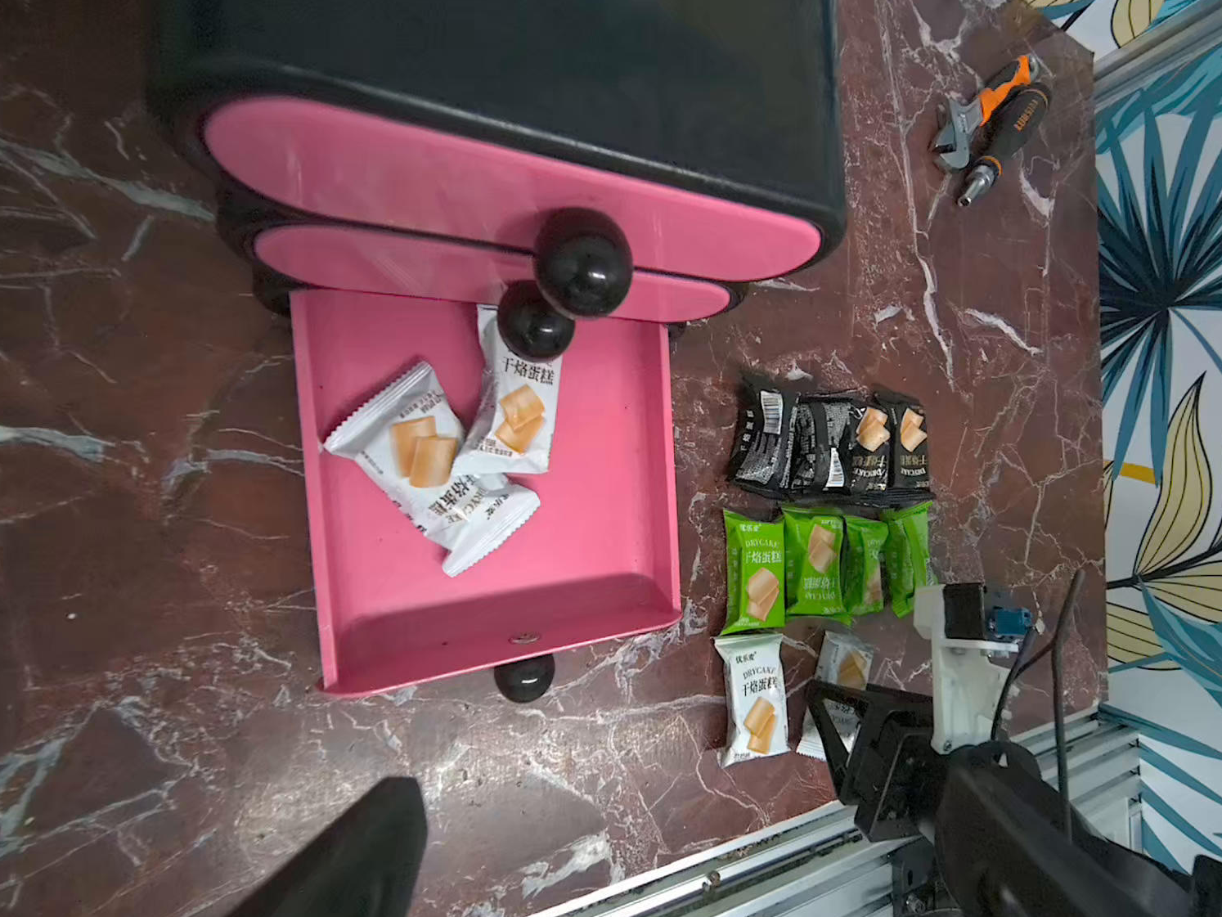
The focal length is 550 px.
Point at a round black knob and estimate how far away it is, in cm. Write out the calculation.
Position in the image: (582, 247)
Edges: (535, 263), (632, 263)
Size in pixels = 632 − 535 = 97 px
Actual size ≈ 2.9 cm
Depth = focal length × actual size ÷ size in pixels = 550 × 2.9 ÷ 97 = 16.4 cm
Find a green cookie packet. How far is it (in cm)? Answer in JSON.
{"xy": [811, 546], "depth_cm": 39.0}
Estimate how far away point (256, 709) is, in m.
0.25
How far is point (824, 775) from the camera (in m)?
0.42
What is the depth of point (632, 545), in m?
0.33
